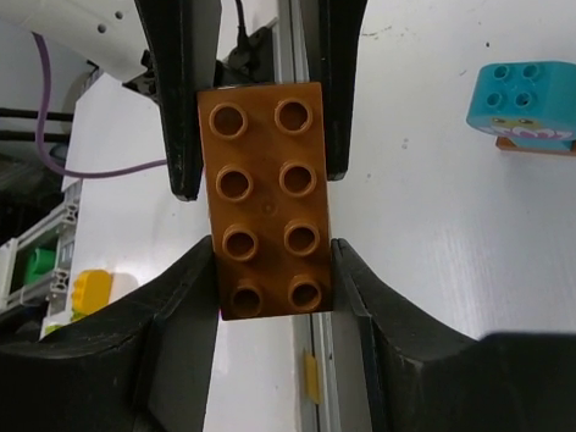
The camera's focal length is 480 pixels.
What depth would a depth sensor at the camera report for the spot at pixel (320, 344)? A rough figure will do.
40 cm.
What's the range from the camera to the spot at pixel (337, 309)? A rough figure will do.
12 cm.
Could you estimate how far the spot at pixel (336, 305) is from the camera? A rough figure will do.
12 cm.
